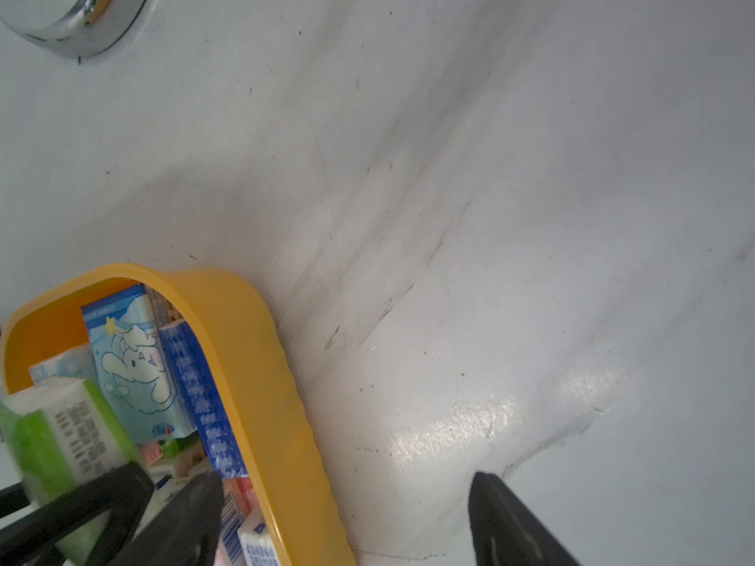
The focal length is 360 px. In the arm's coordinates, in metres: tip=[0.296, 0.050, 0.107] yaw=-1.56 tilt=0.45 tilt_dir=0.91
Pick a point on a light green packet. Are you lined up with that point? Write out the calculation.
Light green packet: at (68, 441)
Where the gripper would land: (415, 363)
Gap right in the image ≈ -0.144 m
Gap up in the image ≈ -0.028 m
Image right, in the arm's axes = (cos(yaw), sin(yaw)) = (cos(-1.56), sin(-1.56)) = (0.011, -1.000)
Image up, in the arm's axes = (-sin(yaw), cos(yaw)) = (1.000, 0.011)
Move = gap right × image right + gap up × image up = -0.144 × (0.011, -1.000) + (-0.028) × (1.000, 0.011) = (-0.030, 0.144) m
Goal = tip + move = (0.296, 0.050) + (-0.030, 0.144) = (0.266, 0.194) m
Distance to move = √((-0.030)² + 0.144²) = 0.147 m
Lined up (within 0.02 m)? 0.147 ≥ 0.02, so no
